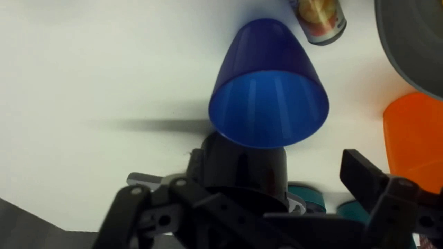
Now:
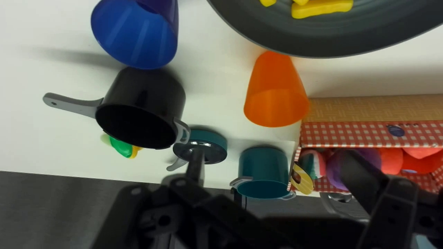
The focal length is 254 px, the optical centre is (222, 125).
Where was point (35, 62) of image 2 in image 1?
[112, 134]
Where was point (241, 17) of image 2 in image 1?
[422, 64]
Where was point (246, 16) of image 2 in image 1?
[427, 62]
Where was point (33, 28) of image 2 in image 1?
[113, 101]
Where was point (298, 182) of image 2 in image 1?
out of view
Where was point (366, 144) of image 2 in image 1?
out of view
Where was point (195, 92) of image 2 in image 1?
[293, 148]
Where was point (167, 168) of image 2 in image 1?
hidden
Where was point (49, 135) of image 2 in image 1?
hidden
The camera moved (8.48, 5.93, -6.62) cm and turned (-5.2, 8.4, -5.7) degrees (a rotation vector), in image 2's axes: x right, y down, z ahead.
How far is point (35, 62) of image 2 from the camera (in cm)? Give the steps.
Match in image 1: (112, 134)
Lens distortion: small
Corrected for the turn = (112, 134) rotated by (5.2, -8.4, 5.7) degrees = (65, 97)
Parallax in y = 97 - 62 = 35 px
Pixels from centre = 97 - 125 = -28 px
Depth = (focal length × move down - pixels from centre × move ahead) / parallax = (254 × 5.93 - (-28) × (-6.62)) / 35 = (1506.22 - 185.36) / 35 = 1320.86 / 35 = 37.7 cm
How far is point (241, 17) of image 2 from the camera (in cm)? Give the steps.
Match in image 1: (422, 64)
Lens distortion: small
Corrected for the turn = (422, 64) rotated by (5.2, -8.4, 5.7) degrees = (377, 63)
Parallax in x = 377 - 241 = 136 px
Pixels from centre = 377 - 222 = 155 px
Depth = (focal length × move right - pixels from centre × move ahead) / parallax = (254 × 8.48 - 155 × (-6.62)) / 136 = (2153.92 - (-1026.1)) / 136 = 3180.02 / 136 = 23.4 cm
